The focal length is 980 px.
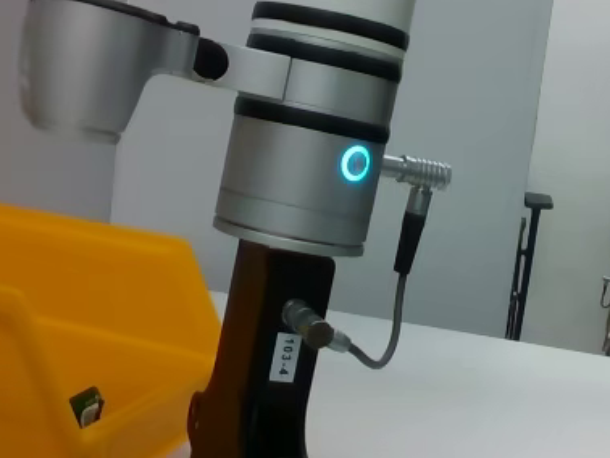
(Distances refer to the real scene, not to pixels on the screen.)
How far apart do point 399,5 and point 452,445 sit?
13.81 inches

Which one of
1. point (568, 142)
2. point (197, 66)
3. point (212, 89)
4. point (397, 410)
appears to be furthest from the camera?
point (568, 142)

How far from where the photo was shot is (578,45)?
245.0 centimetres

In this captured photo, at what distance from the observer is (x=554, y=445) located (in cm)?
62.3

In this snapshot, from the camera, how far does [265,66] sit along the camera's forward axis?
1.059 ft

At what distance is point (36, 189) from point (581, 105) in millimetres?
1922

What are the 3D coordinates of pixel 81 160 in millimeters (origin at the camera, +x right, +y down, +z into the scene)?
(-194, -60, 869)

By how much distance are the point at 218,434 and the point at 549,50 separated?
7.516 ft

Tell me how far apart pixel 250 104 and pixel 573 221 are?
2.30 metres

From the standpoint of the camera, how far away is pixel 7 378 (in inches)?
17.16

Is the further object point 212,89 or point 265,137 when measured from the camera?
point 212,89

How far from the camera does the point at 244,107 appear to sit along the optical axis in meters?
0.33

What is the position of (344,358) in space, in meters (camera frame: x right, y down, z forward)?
(0.030, 0.099, 0.751)

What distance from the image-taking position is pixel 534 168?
2531 mm

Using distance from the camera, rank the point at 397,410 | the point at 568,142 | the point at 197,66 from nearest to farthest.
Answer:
the point at 197,66, the point at 397,410, the point at 568,142

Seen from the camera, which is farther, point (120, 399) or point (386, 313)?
point (386, 313)

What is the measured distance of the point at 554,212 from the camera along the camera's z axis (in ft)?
8.30

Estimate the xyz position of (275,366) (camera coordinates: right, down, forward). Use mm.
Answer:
(-10, 47, 337)

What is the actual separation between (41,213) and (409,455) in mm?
258

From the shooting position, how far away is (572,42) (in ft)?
8.05

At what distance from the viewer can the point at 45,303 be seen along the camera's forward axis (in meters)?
0.58

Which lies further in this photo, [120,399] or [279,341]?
[120,399]

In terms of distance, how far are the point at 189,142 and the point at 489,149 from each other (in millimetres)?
287
